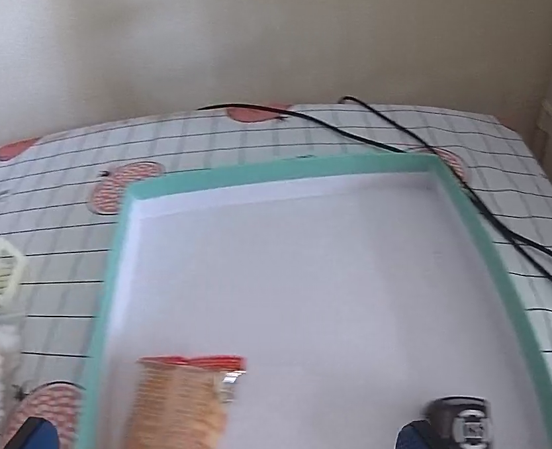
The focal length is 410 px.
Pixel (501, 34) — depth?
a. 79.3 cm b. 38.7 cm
b. 38.7 cm
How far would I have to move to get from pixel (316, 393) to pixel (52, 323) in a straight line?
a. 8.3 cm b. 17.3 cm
b. 17.3 cm
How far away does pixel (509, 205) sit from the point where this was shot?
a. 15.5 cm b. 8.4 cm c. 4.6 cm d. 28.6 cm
d. 28.6 cm
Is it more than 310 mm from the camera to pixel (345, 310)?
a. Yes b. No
b. No
